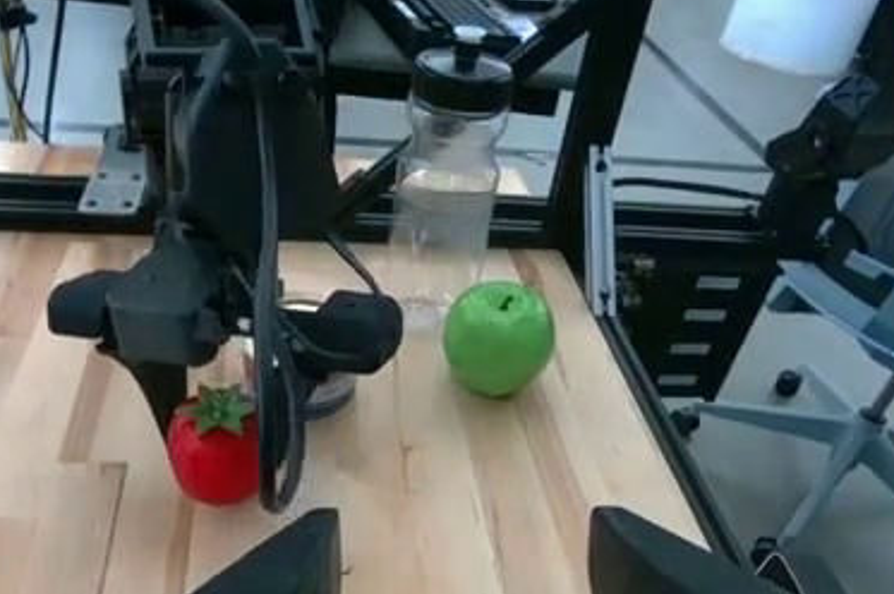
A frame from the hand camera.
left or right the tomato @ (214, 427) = left
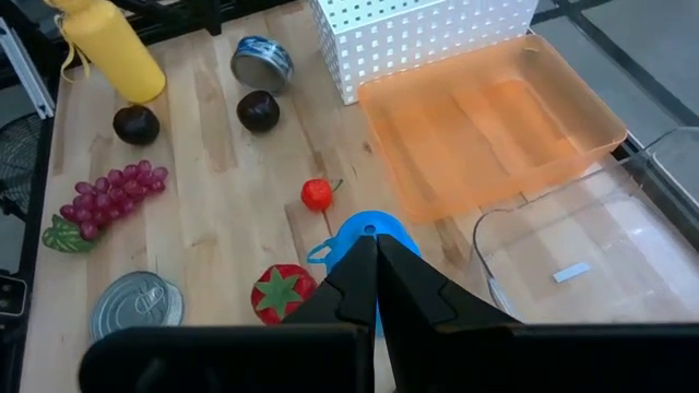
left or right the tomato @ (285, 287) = left
